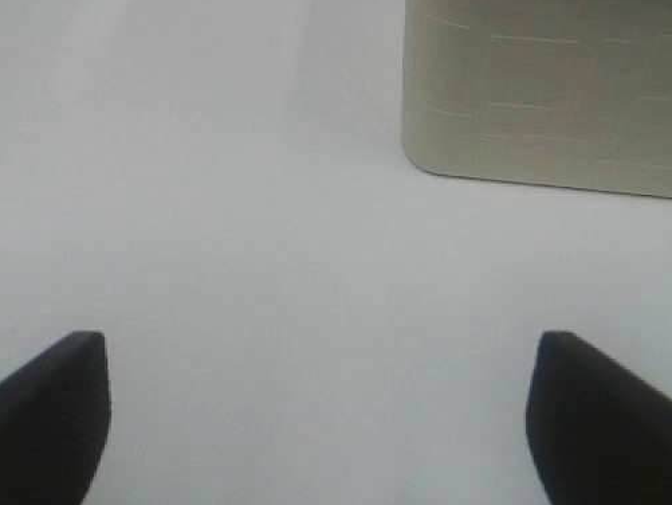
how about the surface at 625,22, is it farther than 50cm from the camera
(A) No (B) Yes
A
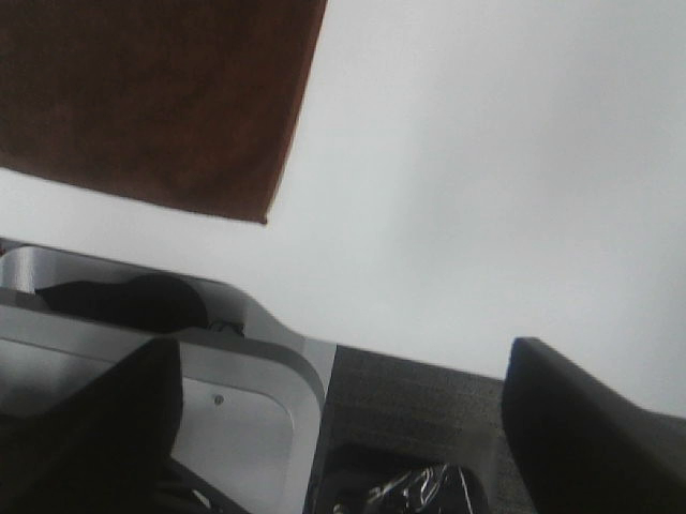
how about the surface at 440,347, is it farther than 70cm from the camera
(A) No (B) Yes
A
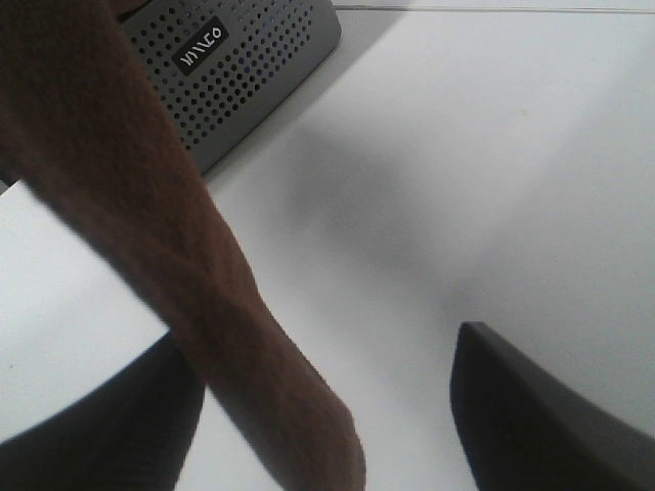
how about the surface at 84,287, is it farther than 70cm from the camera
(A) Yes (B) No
B
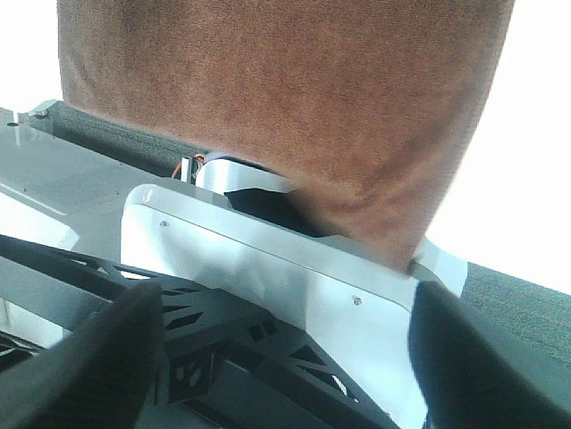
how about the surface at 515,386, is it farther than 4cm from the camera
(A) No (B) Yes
B
